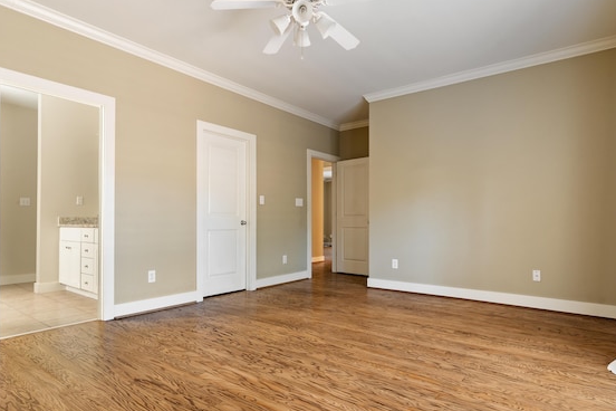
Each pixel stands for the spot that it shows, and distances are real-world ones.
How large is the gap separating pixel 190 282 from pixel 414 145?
10.4 ft

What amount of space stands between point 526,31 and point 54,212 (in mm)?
5826

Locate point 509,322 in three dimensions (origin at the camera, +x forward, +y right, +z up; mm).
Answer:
(3070, 1836, -1064)

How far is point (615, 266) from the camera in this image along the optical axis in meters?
3.16

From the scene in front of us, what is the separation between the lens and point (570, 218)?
3.41 meters

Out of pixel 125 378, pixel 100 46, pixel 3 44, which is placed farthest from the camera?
pixel 100 46

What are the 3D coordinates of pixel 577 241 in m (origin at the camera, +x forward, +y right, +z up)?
(3.37, 2.68, -0.36)

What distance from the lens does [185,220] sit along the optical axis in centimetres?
378

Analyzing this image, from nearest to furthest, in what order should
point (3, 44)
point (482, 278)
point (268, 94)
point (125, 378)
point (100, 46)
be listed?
point (125, 378) → point (3, 44) → point (100, 46) → point (482, 278) → point (268, 94)

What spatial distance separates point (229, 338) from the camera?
8.62 feet

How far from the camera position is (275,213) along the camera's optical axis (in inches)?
192

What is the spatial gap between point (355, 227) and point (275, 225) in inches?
63.7

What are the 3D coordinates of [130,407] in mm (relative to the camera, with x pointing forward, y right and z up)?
(1639, -867, -982)

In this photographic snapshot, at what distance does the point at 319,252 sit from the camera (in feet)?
25.8

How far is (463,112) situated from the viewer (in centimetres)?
407

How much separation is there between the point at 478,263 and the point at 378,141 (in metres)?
1.99

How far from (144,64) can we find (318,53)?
1.74 meters

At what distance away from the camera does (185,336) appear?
8.76ft

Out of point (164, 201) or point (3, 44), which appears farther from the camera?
point (164, 201)

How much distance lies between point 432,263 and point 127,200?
3.46 meters

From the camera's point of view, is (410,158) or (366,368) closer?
(366,368)

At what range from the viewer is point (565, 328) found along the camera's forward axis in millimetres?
2868
